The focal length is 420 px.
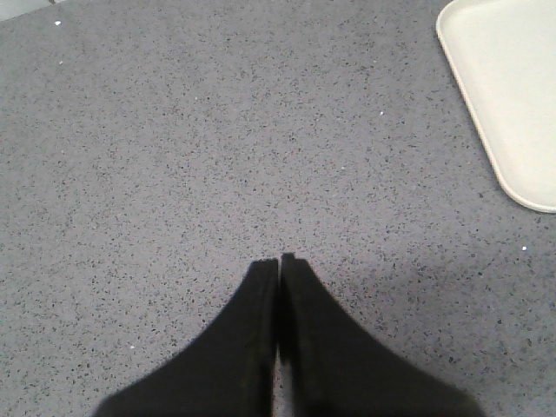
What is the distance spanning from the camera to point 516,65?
14.24 inches

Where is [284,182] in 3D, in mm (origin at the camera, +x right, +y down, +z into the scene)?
(5, -6, 371)

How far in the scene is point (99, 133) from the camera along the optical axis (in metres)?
0.453

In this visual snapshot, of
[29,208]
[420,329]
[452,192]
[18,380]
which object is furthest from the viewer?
[29,208]

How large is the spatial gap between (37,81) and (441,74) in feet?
1.499

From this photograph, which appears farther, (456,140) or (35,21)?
(35,21)

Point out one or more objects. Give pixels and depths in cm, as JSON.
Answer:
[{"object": "grey table", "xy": [175, 130], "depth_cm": 42.9}]

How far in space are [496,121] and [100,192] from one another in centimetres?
36.1

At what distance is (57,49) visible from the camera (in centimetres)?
53.6

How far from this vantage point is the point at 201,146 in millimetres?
412

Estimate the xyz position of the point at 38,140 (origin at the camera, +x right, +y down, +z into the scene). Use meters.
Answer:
(-0.264, -0.054, 0.472)

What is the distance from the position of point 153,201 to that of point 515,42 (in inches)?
13.82

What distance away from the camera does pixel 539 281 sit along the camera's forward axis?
11.33 inches

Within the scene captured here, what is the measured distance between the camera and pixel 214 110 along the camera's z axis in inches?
16.83

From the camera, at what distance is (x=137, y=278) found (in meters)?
0.366

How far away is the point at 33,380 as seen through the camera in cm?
35.0

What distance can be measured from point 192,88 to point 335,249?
23.5cm
